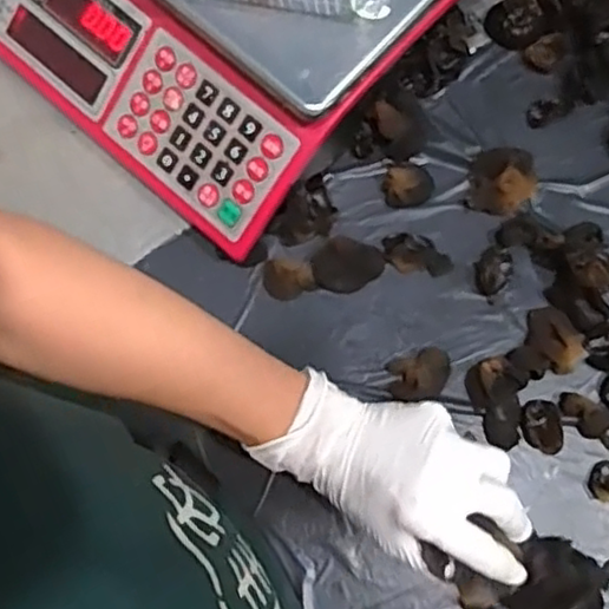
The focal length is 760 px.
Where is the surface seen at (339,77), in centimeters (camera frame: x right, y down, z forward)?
(2.0, -12.8, 42.1)

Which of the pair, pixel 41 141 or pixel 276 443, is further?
pixel 41 141

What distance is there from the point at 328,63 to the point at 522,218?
0.550ft

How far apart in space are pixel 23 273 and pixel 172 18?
7.51 inches

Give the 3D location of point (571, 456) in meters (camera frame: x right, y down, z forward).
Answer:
(0.169, 0.096, 0.467)

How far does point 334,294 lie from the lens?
507mm

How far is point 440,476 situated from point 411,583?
0.314ft

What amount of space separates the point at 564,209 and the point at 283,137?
0.657 feet

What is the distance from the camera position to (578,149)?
51.0 cm

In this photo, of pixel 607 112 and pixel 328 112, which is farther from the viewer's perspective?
pixel 607 112

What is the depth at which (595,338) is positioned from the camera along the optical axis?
473mm

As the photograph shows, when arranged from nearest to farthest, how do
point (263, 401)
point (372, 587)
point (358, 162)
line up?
point (263, 401) < point (372, 587) < point (358, 162)

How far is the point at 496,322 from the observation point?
0.49 metres

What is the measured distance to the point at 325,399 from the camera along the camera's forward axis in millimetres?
435

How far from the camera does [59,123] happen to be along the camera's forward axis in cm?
54.1

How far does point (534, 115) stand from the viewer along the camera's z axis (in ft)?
1.67

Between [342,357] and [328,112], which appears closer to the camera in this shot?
[328,112]

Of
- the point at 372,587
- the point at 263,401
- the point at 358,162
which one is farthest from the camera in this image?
the point at 358,162

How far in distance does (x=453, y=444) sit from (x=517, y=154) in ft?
0.69

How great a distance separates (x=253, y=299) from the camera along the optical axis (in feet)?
1.68

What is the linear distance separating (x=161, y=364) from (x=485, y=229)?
235mm

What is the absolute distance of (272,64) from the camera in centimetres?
43.2

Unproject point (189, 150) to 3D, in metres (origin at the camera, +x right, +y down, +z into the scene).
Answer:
(-0.070, -0.097, 0.480)
